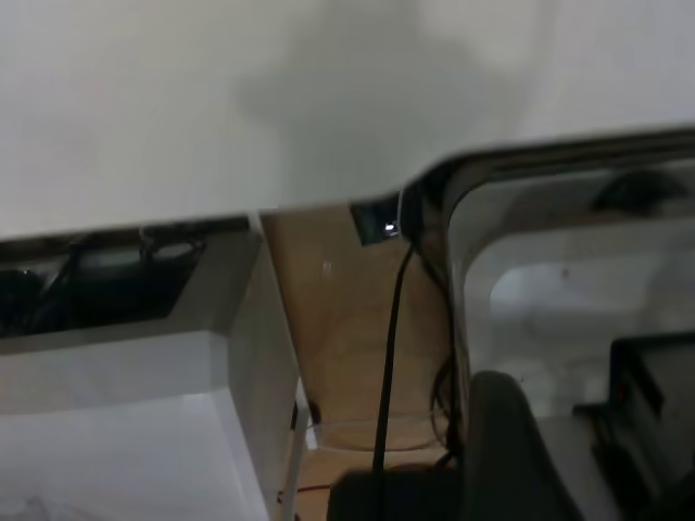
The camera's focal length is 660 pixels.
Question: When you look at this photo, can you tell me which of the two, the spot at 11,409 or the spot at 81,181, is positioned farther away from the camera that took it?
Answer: The spot at 11,409

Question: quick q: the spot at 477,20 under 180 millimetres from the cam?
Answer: No

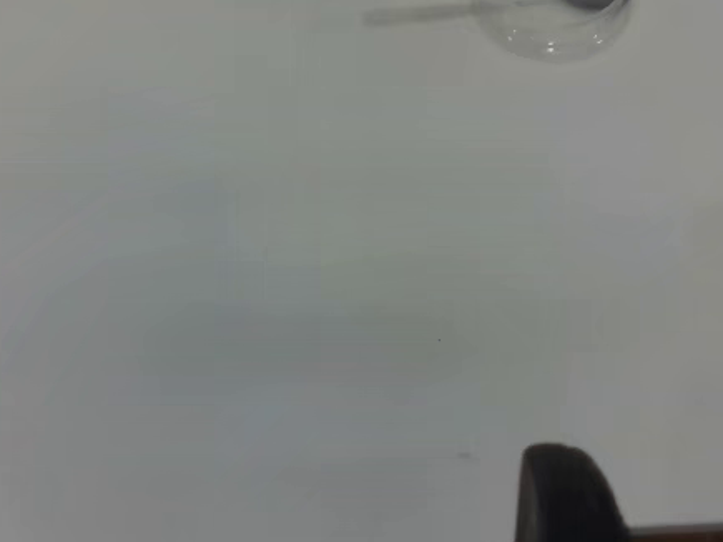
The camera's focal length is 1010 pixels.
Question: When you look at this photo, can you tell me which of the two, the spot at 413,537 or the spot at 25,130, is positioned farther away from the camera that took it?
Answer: The spot at 25,130

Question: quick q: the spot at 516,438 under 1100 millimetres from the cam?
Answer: Yes

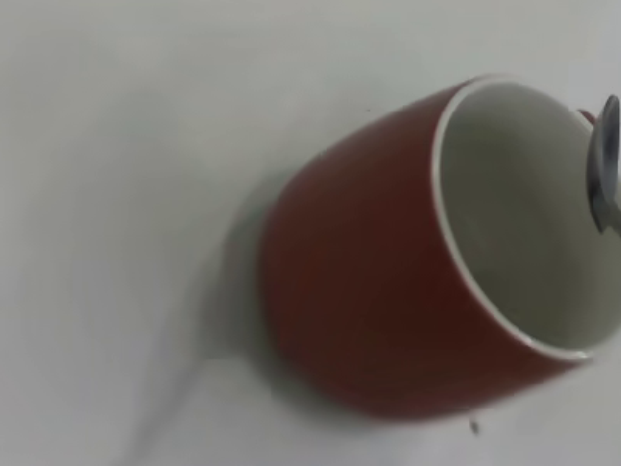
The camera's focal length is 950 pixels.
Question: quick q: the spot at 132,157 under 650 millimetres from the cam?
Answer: Yes

